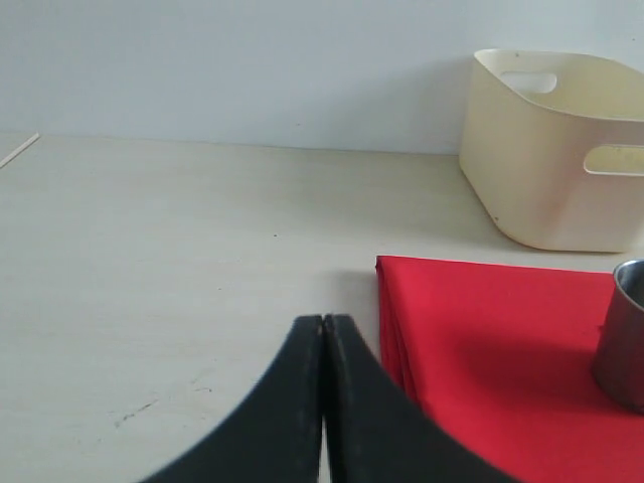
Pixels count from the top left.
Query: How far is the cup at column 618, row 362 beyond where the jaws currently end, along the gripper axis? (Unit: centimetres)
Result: 15.2 centimetres
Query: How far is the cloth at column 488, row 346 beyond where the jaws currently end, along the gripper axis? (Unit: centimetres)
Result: 18.6 centimetres
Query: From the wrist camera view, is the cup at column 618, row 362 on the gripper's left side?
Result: No
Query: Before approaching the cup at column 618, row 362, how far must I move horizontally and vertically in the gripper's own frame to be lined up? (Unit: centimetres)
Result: 17.9 centimetres to the right; 11.6 centimetres down
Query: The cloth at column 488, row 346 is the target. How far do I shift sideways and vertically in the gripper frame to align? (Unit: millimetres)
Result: 113 millimetres to the right; 128 millimetres down
